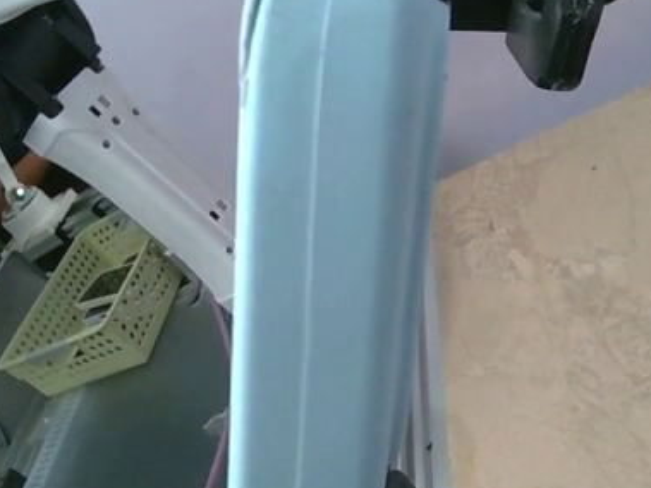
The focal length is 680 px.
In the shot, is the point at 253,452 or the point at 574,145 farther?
the point at 574,145

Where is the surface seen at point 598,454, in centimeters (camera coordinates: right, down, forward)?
(17.4, 13.4, 42.2)

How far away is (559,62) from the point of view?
107 mm

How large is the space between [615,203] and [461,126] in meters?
0.23

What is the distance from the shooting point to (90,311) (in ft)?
3.23

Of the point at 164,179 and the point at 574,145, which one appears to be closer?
the point at 164,179

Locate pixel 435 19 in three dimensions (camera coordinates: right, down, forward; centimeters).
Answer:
(0.8, -1.6, 4.9)

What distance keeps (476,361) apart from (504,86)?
33.8 centimetres

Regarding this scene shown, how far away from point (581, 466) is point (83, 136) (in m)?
0.38

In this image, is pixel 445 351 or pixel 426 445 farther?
pixel 445 351

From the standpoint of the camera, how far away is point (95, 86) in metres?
0.44

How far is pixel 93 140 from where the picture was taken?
0.43 m

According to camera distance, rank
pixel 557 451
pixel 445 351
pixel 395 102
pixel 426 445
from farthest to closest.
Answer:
pixel 445 351 → pixel 426 445 → pixel 557 451 → pixel 395 102

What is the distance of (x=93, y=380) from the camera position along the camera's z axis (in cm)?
87.0

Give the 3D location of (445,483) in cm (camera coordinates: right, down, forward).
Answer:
(8.5, 17.0, 47.0)

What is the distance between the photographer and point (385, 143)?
0.04 m

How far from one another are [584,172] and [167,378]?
19.87 inches

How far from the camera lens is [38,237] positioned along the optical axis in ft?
4.52

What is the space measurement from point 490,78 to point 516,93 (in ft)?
0.11

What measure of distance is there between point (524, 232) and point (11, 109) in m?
0.43

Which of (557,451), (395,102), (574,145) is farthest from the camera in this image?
(574,145)

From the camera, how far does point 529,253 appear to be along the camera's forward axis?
594mm

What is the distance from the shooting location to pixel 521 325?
21.21 inches
